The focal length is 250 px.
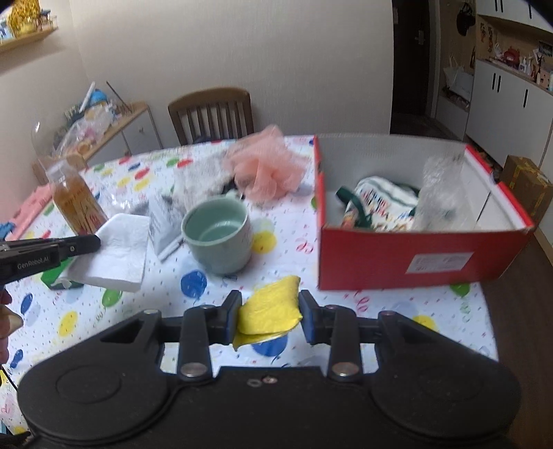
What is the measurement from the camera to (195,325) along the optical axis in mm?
81

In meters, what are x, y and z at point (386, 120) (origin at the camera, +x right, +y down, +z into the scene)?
(0.624, -0.620, 1.185)

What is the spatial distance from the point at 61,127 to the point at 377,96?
61.26 inches

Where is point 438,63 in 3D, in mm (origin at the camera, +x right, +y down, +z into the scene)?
(1817, -1873, 1873)

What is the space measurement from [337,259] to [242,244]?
0.11m

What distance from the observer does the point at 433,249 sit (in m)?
0.23

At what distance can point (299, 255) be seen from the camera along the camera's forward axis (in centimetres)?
35.0

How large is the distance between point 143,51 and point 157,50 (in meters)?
0.08

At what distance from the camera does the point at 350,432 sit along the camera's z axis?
3.7 cm

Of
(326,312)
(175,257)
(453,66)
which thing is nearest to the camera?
(326,312)

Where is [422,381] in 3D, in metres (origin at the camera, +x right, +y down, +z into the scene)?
(0.036, 0.035, 0.046)

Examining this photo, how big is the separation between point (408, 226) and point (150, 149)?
4.192 ft

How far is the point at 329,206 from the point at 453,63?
289.3 centimetres

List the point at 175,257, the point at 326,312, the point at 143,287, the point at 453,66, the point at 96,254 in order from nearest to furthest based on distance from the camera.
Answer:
the point at 326,312, the point at 96,254, the point at 143,287, the point at 175,257, the point at 453,66

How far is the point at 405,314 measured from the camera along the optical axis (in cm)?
26.4

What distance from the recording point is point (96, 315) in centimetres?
31.0

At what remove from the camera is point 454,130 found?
2.00 meters

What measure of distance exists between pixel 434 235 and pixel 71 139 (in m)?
1.17

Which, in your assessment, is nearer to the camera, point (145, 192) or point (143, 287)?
point (143, 287)

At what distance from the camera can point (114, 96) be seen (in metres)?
1.04

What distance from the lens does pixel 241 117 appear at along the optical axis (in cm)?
115.6

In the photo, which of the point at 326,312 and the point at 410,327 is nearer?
the point at 410,327

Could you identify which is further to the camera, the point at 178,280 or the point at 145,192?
the point at 145,192
